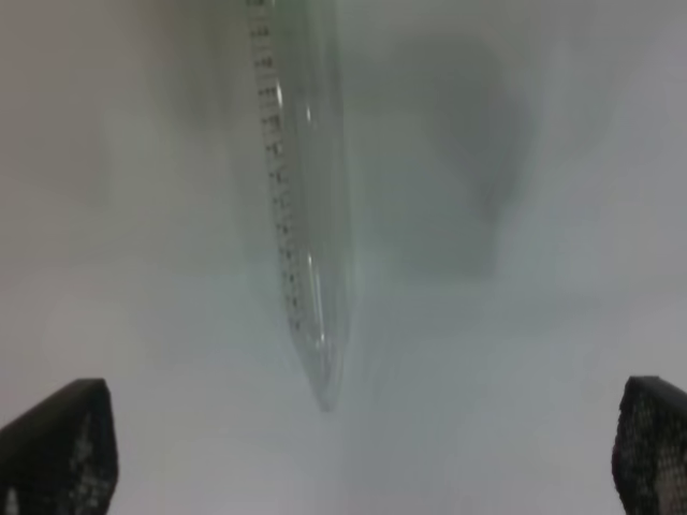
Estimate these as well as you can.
Q: Do you have the tube in sight? (Y/N)
A: Y.
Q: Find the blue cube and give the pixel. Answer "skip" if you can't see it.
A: skip
